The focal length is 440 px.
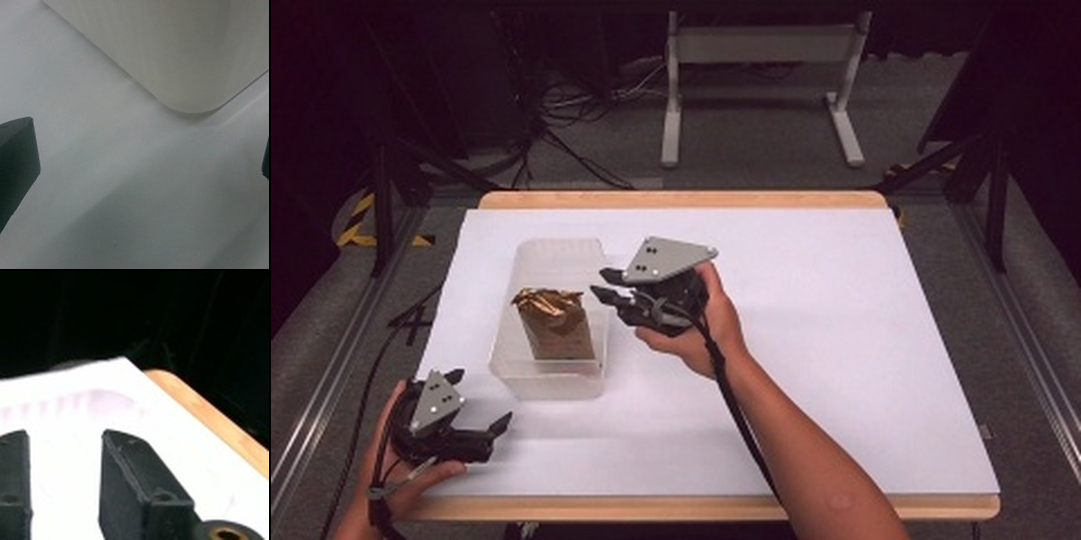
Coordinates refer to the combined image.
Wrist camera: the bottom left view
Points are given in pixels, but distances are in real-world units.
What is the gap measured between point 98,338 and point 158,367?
8.88 inches

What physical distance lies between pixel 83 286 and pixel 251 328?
0.627m

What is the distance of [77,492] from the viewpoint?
35.3 cm

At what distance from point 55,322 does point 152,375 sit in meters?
0.745

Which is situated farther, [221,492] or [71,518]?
[71,518]

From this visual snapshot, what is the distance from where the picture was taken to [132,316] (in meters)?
1.465

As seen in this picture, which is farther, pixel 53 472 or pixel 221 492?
pixel 53 472

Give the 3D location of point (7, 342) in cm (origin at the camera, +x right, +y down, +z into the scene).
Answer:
(-35.2, -17.7, 119.5)

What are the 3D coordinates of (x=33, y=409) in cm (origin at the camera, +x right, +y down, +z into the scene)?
(-7.0, 0.2, 29.9)

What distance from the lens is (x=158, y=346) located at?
4.851 ft

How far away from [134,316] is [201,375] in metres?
0.303

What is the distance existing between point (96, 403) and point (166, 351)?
1.181 metres

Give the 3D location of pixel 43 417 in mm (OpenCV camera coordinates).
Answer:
(-64, 8, 308)

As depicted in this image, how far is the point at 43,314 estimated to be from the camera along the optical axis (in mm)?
1216

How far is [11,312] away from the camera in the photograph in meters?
1.143

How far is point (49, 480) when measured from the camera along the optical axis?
353 millimetres

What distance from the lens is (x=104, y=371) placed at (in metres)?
0.526

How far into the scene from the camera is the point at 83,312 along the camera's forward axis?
131.6 cm

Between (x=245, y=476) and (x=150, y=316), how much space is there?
3.549 feet

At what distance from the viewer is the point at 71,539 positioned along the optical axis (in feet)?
1.038
